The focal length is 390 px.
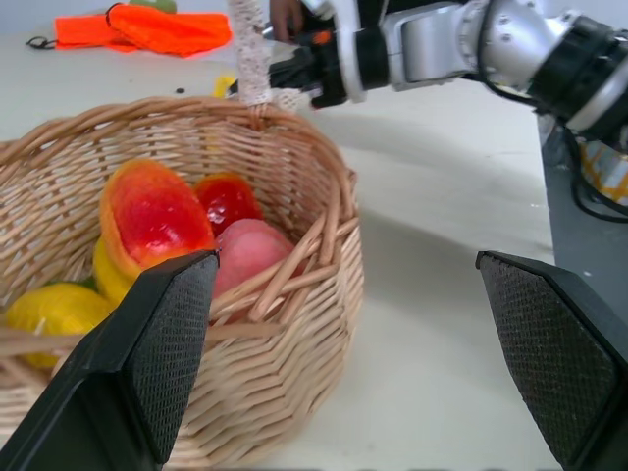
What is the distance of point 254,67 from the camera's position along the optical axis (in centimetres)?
23.2

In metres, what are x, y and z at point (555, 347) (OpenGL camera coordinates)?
(0.045, -0.020, -0.071)

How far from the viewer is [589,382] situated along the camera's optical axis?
62 mm

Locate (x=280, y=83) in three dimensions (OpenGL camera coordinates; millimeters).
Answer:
(-28, 130, -326)

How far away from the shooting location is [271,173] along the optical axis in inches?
10.56

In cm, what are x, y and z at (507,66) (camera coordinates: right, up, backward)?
(13.6, 12.1, -27.1)

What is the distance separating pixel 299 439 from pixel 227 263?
98 mm

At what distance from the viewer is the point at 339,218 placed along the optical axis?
16.1 cm

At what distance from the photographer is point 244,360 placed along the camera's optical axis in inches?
5.63

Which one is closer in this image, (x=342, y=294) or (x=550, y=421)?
(x=550, y=421)

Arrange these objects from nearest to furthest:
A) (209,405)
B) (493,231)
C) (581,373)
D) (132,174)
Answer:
(581,373) → (209,405) → (132,174) → (493,231)

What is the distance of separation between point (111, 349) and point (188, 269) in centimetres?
2.7

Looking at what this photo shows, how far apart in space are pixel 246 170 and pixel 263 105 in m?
0.051

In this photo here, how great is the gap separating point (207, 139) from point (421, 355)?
0.205 m

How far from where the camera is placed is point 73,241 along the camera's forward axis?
256 mm

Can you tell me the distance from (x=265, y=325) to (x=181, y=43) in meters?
0.635

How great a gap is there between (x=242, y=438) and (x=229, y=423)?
0.016 metres

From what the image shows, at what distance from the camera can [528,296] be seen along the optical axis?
81 millimetres

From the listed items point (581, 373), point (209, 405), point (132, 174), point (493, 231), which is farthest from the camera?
point (493, 231)

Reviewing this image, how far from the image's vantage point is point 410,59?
295mm

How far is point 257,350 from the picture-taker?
0.470 ft

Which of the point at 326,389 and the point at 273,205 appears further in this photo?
the point at 273,205
